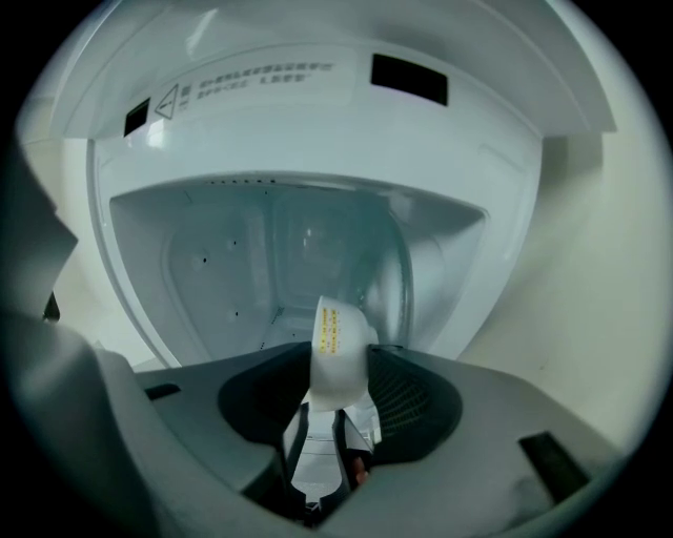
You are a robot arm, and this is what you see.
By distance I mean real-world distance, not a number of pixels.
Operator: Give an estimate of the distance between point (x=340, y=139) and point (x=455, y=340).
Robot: ~99 mm
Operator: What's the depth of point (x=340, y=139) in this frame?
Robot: ~33 mm
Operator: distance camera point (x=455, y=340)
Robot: ~67 mm
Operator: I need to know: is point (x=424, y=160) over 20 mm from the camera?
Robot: yep
